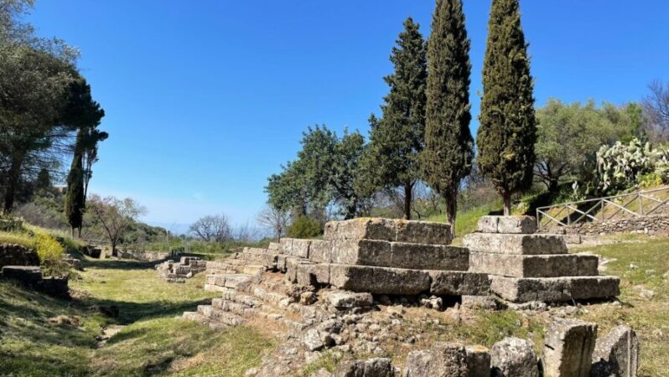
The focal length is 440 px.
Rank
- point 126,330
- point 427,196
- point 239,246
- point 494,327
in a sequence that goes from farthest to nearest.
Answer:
point 427,196 > point 239,246 > point 126,330 > point 494,327

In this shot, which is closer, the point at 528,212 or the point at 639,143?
the point at 639,143

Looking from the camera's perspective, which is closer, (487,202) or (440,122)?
(440,122)

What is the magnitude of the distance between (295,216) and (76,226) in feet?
56.3

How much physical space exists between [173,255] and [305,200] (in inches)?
433

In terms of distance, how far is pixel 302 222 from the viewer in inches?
1078

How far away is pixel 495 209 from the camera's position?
27.2 meters

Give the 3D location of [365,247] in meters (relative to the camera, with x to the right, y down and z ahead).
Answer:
(0.44, 0.85, 6.39)

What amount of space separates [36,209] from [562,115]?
48.6 meters

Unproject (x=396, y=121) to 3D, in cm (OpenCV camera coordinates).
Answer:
(375, -400, 2658)

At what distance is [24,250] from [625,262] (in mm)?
16179

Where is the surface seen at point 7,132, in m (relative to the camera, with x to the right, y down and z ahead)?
(-12.56, -2.14, 16.97)

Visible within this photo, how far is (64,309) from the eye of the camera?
10469 mm

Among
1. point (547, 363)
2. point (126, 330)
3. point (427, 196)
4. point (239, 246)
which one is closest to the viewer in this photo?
point (547, 363)

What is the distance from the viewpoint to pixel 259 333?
6.55 meters

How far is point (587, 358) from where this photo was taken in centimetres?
438

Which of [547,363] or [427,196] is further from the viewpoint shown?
[427,196]

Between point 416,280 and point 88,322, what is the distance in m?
7.83

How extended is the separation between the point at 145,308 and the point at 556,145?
24.4m

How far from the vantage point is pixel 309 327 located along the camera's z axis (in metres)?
5.38

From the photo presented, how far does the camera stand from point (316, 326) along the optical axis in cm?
527

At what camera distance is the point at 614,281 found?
24.6 feet

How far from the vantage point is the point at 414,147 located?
87.9ft
